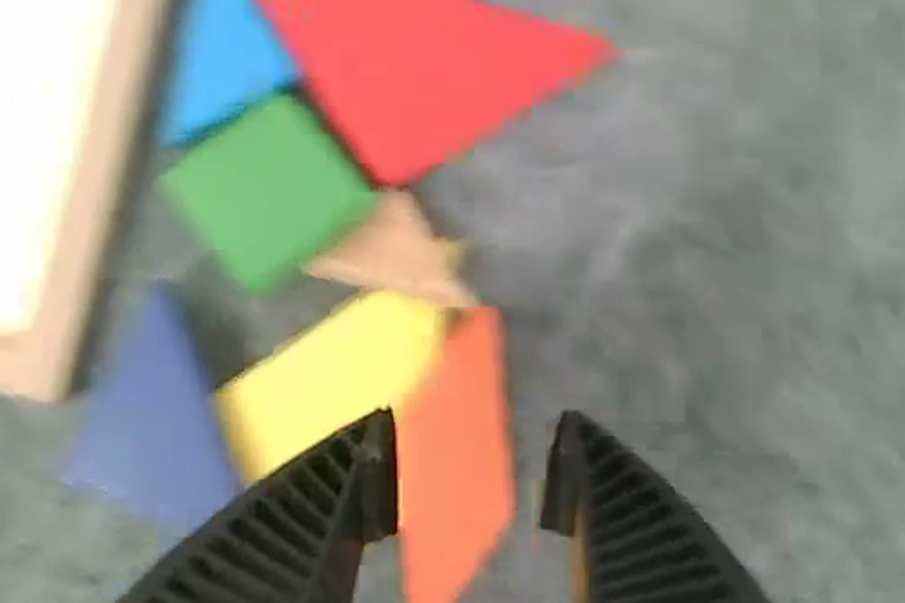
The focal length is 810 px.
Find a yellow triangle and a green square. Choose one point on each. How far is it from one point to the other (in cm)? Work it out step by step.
Yellow triangle: pixel (356, 365), depth ≈ 18.4 cm
Green square: pixel (268, 189), depth ≈ 18.0 cm
Offset across the image ≈ 4.4 cm
Depth offset = 18.4 - 18.0 = 0.4 cm
Total distance = √(offset across the image² + depth offset²) = √(4.4² + 0.4²) = 4.4 cm
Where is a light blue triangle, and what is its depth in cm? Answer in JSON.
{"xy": [232, 60], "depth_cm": 17.8}
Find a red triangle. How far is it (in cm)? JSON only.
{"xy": [419, 69], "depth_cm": 19.0}
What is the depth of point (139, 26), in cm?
17.4
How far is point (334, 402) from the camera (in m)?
0.183
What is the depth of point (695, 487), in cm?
20.1
